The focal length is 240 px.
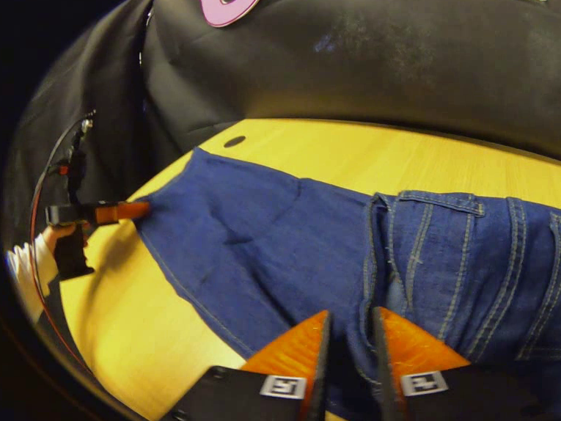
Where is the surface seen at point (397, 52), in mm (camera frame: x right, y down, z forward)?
(128, -240, 215)

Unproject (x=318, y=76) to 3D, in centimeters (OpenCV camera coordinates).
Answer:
(4.3, -24.2, 32.0)

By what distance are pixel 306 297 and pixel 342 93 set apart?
0.341 metres

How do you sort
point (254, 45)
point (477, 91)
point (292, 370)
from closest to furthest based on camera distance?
point (292, 370)
point (477, 91)
point (254, 45)

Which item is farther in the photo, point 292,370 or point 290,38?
point 290,38

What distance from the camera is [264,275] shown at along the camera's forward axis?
19.7cm

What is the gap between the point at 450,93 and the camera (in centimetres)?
22.5

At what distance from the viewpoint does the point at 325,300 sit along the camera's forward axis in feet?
0.531

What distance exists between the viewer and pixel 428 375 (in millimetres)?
50

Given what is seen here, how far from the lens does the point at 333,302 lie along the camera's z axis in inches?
6.21

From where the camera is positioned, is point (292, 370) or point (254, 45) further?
point (254, 45)

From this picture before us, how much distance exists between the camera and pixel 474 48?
0.467 feet

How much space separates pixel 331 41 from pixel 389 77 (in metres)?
0.104

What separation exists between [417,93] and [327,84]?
5.69 inches

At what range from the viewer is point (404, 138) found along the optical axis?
318 millimetres

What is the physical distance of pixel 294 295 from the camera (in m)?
0.176

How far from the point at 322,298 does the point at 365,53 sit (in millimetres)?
337

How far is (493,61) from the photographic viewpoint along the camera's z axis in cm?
13.9

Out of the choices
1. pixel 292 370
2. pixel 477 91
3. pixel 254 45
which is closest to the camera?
pixel 292 370

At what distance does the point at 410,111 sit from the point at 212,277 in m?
0.368

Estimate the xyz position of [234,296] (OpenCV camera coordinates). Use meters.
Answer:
(-0.044, 0.080, 0.187)

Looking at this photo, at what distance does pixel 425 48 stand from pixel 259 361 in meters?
0.369
